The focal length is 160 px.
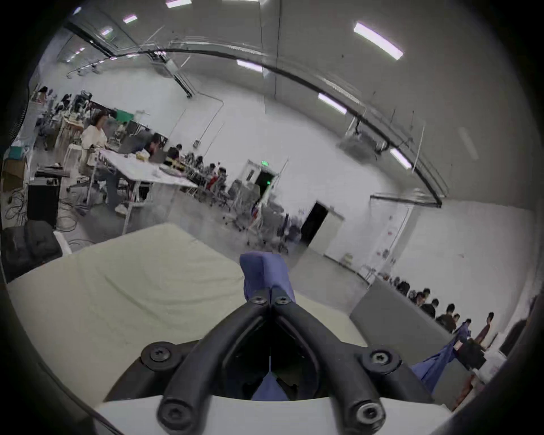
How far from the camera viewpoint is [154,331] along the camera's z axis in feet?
1.35

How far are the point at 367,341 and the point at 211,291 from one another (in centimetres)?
144.6

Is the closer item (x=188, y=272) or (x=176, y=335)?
(x=176, y=335)

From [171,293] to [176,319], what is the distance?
6.21 inches

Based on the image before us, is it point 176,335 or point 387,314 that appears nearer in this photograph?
point 176,335

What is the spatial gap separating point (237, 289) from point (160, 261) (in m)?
0.54

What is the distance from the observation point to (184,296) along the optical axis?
69.1cm

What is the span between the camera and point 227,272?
3.750 ft

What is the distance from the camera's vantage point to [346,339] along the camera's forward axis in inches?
39.22

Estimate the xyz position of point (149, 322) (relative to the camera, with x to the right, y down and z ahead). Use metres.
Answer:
(-0.492, 0.417, 0.432)

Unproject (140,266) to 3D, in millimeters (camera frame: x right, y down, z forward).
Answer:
(-709, 263, 657)

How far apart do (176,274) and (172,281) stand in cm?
7.6

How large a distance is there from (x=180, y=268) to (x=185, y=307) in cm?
30.1

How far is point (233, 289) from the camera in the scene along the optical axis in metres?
0.99

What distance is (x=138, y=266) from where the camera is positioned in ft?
2.11

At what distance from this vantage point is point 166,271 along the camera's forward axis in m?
0.76

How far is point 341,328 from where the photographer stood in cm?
117.2

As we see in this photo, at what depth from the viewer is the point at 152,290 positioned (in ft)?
1.92

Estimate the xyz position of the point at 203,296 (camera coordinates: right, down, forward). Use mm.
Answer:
(-382, 431, 772)

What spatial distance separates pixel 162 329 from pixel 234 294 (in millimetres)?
547
